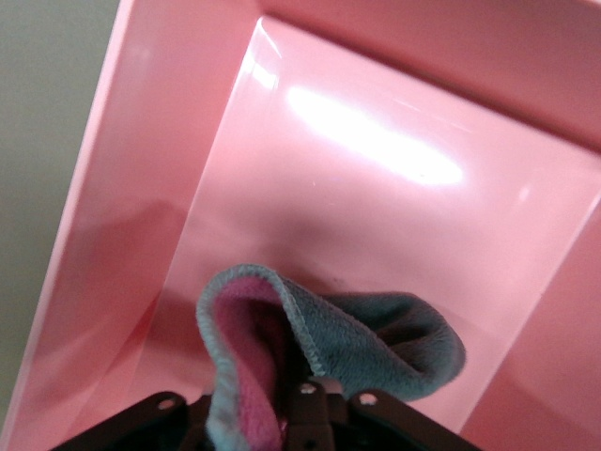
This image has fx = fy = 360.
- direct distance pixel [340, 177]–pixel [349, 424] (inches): 5.7
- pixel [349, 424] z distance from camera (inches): 4.2
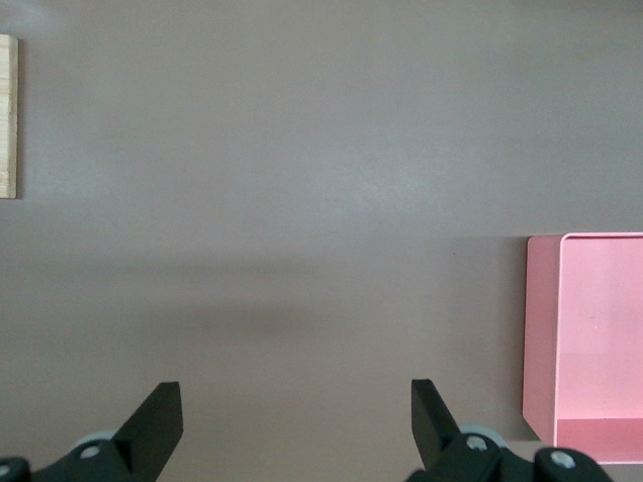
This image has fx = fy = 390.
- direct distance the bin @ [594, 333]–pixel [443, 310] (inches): 9.8
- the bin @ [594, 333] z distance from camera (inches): 24.3
